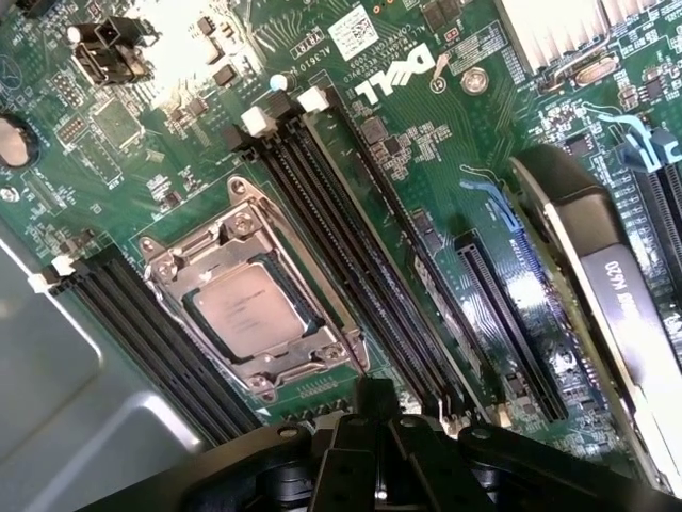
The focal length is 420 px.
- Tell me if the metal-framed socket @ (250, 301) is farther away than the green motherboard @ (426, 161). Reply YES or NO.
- YES
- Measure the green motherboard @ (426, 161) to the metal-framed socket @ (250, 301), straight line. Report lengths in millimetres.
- It's about 93 millimetres.
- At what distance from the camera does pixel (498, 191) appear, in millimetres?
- Maybe 132 millimetres.
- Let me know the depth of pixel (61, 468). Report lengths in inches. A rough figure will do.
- About 7 inches.
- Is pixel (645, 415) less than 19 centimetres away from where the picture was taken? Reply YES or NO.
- YES
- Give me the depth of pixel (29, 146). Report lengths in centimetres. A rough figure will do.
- Estimated at 18 centimetres.
